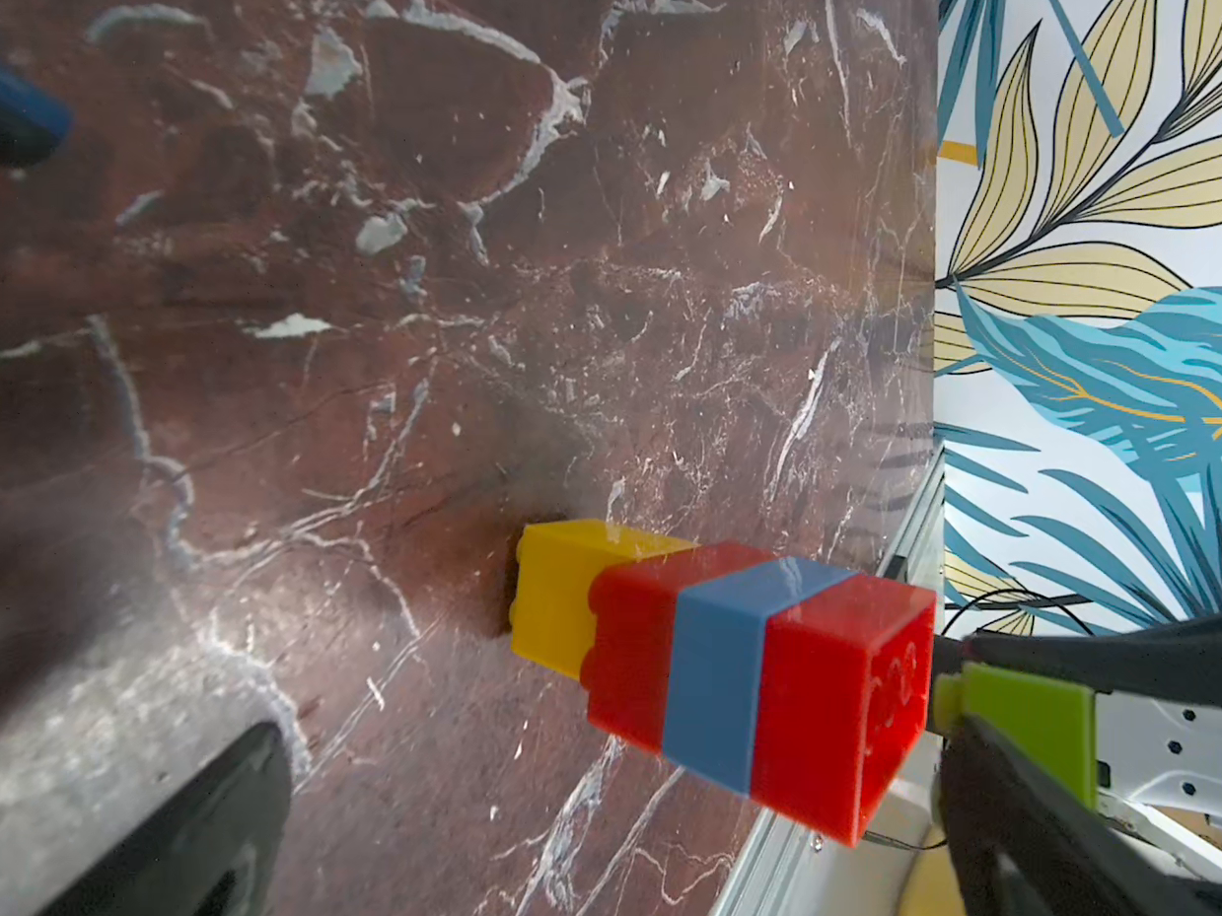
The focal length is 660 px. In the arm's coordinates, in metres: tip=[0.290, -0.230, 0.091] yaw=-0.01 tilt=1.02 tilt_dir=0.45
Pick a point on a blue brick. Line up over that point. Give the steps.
Blue brick: at (726, 608)
Where the gripper would land: (315, 615)
Gap right in the picture: about 0.040 m
Gap up in the picture: about 0.003 m
Picture right, in the arm's axes = (cos(yaw), sin(yaw)) = (cos(-0.01), sin(-0.01)) = (1.000, -0.010)
Picture up, in the arm's axes = (-sin(yaw), cos(yaw)) = (0.010, 1.000)
Move = gap right * picture right + gap up * picture up = 0.040 * (1.000, -0.010) + 0.003 * (0.010, 1.000) = (0.040, 0.003) m
Goal = tip + move = (0.290, -0.230) + (0.040, 0.003) = (0.330, -0.227) m
Distance to move = sqrt(0.040^2 + 0.003^2) = 0.040 m
Lined up before the move (within 0.02 m)? 0.040 >= 0.02, so no
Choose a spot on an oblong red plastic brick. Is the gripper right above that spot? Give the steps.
Oblong red plastic brick: at (850, 646)
Where the gripper would land: (315, 615)
Gap right in the picture: about 0.040 m
Gap up in the picture: about 0.003 m
Picture right, in the arm's axes = (cos(yaw), sin(yaw)) = (cos(-0.01), sin(-0.01)) = (1.000, -0.010)
Picture up, in the arm's axes = (-sin(yaw), cos(yaw)) = (0.010, 1.000)
Move = gap right * picture right + gap up * picture up = 0.040 * (1.000, -0.010) + 0.003 * (0.010, 1.000) = (0.040, 0.003) m
Goal = tip + move = (0.290, -0.230) + (0.040, 0.003) = (0.330, -0.227) m
Distance to move = sqrt(0.040^2 + 0.003^2) = 0.040 m
Lined up (within 0.02 m)? 0.040 >= 0.02, so no
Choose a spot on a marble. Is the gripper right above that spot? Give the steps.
Marble: at (463, 246)
Where the gripper would land: (315, 615)
Gap right in the picture: about 0.040 m
Gap up in the picture: about 0.073 m
Picture right, in the arm's axes = (cos(yaw), sin(yaw)) = (cos(-0.01), sin(-0.01)) = (1.000, -0.010)
Picture up, in the arm's axes = (-sin(yaw), cos(yaw)) = (0.010, 1.000)
Move = gap right * picture right + gap up * picture up = 0.040 * (1.000, -0.010) + 0.073 * (0.010, 1.000) = (0.041, 0.073) m
Goal = tip + move = (0.290, -0.230) + (0.041, 0.073) = (0.331, -0.157) m
Distance to move = sqrt(0.041^2 + 0.073^2) = 0.084 m
Lined up (within 0.02 m)? 0.084 >= 0.02, so no
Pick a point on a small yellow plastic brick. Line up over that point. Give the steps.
Small yellow plastic brick: at (568, 551)
Where the gripper would land: (315, 615)
Gap right in the picture: about 0.056 m
Gap up in the picture: about 0.001 m
Picture right, in the arm's axes = (cos(yaw), sin(yaw)) = (cos(-0.01), sin(-0.01)) = (1.000, -0.010)
Picture up, in the arm's axes = (-sin(yaw), cos(yaw)) = (0.010, 1.000)
Move = gap right * picture right + gap up * picture up = 0.056 * (1.000, -0.010) + 0.001 * (0.010, 1.000) = (0.056, 0.000) m
Goal = tip + move = (0.290, -0.230) + (0.056, 0.000) = (0.346, -0.230) m
Distance to move = sqrt(0.056^2 + 0.000^2) = 0.056 m
Lined up before the move (within 0.02 m)? 0.056 >= 0.02, so no
